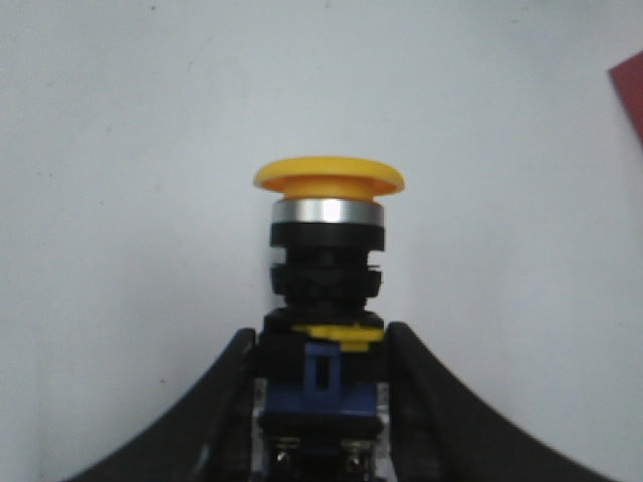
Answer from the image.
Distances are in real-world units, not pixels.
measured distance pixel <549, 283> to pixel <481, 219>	33 mm
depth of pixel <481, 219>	173 mm
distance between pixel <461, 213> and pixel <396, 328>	76 mm
